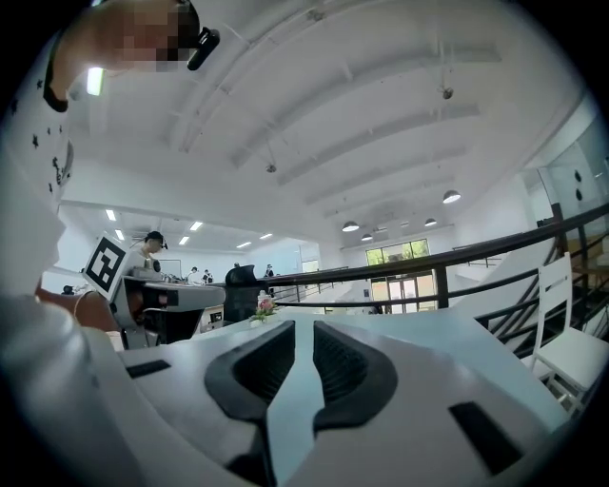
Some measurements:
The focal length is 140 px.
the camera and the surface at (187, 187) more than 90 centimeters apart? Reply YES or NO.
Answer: YES
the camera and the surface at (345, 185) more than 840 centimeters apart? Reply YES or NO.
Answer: NO
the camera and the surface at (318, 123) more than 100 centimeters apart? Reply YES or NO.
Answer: YES
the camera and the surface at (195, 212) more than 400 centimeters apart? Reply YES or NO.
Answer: NO
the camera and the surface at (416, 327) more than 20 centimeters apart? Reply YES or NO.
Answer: YES
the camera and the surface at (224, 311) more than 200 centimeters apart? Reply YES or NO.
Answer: NO
